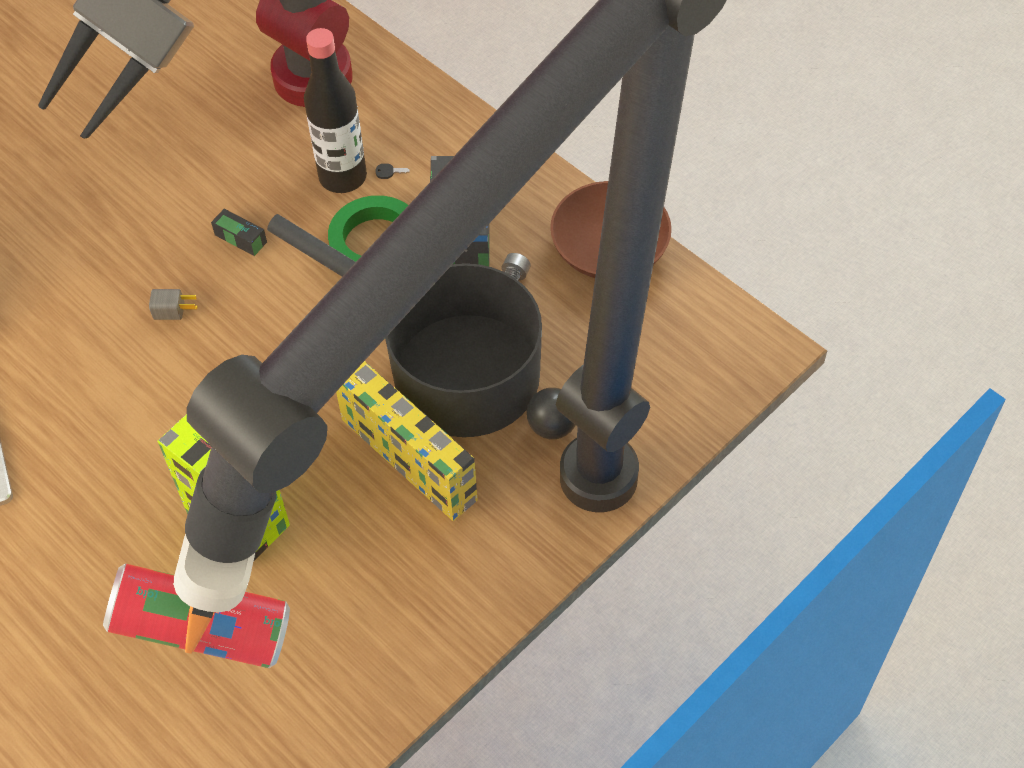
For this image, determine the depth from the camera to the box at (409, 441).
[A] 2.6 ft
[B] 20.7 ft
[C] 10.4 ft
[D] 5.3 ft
[D]
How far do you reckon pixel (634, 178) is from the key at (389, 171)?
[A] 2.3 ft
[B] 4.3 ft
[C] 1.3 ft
[A]
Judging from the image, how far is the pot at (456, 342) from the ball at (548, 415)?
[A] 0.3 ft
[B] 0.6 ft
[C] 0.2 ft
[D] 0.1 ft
[B]
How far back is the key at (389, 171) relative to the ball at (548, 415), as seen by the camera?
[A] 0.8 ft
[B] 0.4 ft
[A]
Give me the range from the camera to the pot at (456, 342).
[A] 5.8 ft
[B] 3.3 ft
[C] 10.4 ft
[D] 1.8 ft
[A]
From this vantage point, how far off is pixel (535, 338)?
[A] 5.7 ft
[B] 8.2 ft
[A]
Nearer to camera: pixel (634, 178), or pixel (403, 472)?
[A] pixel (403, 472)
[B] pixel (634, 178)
[B]
